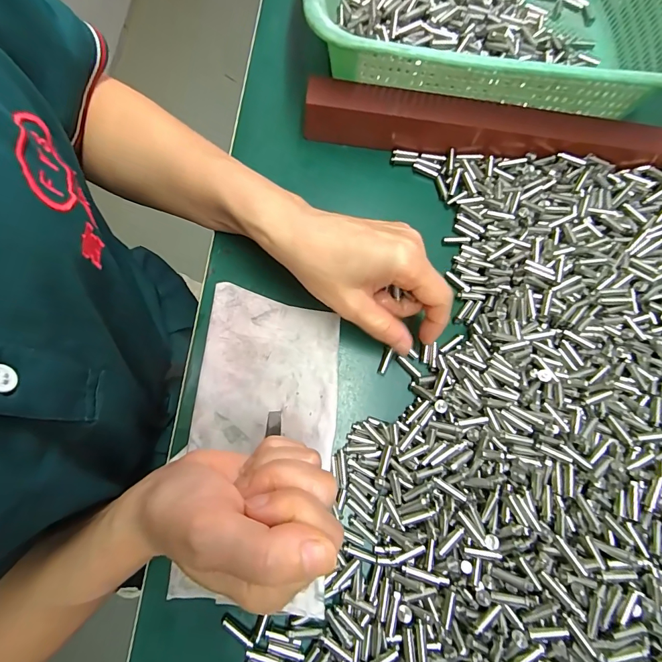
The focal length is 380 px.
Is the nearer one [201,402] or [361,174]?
[201,402]

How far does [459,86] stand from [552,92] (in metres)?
0.068

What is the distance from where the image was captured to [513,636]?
0.196 m

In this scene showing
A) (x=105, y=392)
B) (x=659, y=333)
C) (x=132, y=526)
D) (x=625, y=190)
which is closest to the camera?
(x=132, y=526)

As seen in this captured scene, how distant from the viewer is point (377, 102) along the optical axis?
28.2 cm

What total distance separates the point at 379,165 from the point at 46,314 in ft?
0.870

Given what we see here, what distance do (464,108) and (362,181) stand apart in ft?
0.305

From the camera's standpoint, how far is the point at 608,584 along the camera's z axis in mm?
202

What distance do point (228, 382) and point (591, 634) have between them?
245 millimetres

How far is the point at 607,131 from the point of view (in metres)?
0.292

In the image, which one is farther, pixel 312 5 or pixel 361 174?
pixel 361 174

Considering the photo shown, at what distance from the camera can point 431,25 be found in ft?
0.996

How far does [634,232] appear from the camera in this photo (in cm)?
29.4

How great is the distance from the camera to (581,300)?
27.6cm

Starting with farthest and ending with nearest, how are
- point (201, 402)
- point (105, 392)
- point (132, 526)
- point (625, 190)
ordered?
point (625, 190) > point (201, 402) > point (105, 392) > point (132, 526)

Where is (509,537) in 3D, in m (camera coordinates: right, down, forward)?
(0.103, 0.119, 0.216)

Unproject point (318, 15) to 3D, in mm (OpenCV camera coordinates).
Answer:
(-8, -208, 249)

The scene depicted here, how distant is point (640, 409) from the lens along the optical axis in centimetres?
24.5

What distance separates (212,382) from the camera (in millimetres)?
248

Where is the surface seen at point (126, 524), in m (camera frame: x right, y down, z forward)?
(-0.094, 0.089, 0.172)

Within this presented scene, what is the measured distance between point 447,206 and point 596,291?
12.7cm

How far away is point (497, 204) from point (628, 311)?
125 mm
